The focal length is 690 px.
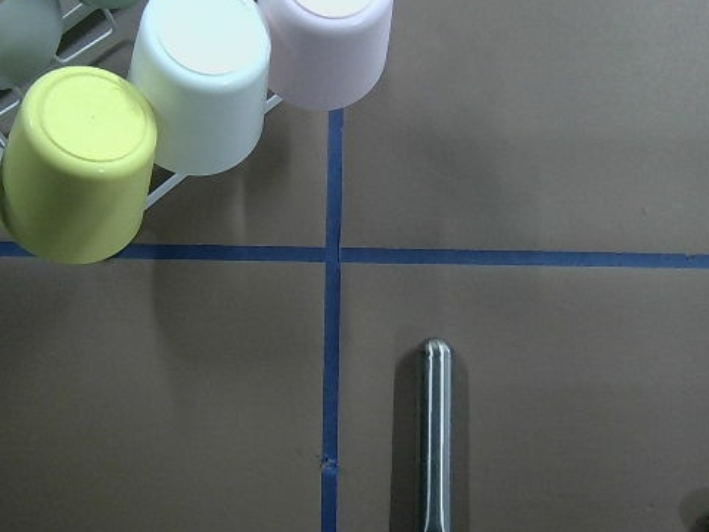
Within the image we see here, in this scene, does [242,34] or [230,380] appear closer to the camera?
[242,34]

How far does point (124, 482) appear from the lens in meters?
0.428

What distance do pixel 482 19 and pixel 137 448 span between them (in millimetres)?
361

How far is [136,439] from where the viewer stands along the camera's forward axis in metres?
0.430

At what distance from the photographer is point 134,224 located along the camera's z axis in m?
0.356

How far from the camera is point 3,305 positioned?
43.5 cm

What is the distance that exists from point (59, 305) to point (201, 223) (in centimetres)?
10.4

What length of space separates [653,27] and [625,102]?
0.057 m

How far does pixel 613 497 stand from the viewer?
440 mm

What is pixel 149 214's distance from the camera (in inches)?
17.48

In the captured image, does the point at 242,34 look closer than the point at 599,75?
Yes

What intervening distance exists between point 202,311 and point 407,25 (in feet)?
0.767

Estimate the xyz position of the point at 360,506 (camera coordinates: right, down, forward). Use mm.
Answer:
(4, 152, 432)

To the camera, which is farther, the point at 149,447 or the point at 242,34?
the point at 149,447

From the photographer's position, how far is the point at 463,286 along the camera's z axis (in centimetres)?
44.8

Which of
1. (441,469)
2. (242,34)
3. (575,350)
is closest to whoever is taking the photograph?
(242,34)

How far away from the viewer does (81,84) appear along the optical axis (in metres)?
0.296

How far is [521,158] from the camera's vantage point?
45.8 cm

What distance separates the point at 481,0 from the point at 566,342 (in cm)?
23.6

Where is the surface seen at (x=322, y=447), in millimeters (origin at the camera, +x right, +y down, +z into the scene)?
(-21, 115, 435)

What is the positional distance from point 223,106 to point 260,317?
0.549ft

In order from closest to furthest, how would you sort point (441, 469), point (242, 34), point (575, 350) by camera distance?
point (242, 34), point (441, 469), point (575, 350)

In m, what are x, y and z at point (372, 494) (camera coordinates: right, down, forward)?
(0.011, 0.145, 0.433)
